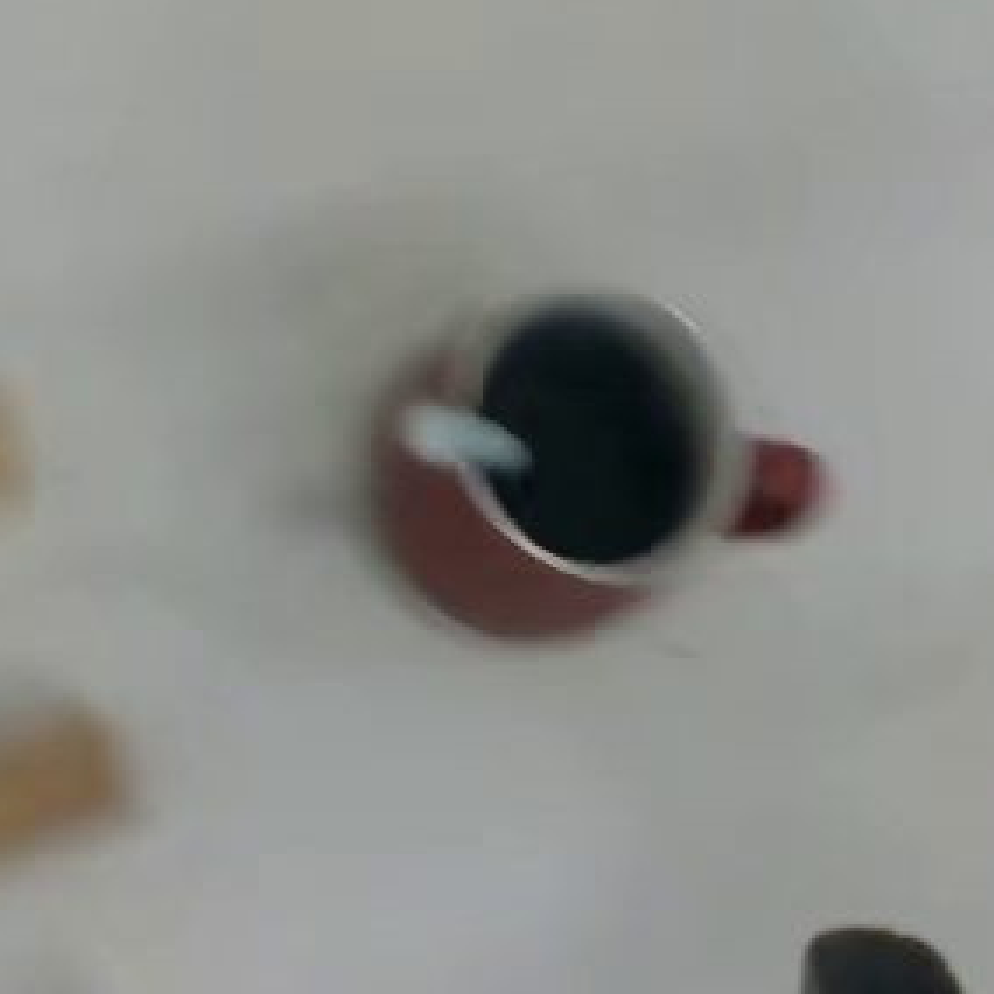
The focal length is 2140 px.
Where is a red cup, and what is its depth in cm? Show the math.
Position in the image: (456, 540)
Edges: (387, 542), (721, 380)
Apparent span = √((721 − 387)² + (542 − 380)²) = 371 px
Real span ≈ 9.9 cm
Distance = focal length × real span ÷ apparent span = 2140 × 9.9 ÷ 371 = 57.1 cm
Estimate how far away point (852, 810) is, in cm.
65.1
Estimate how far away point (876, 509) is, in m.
0.672
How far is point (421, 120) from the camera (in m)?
0.652
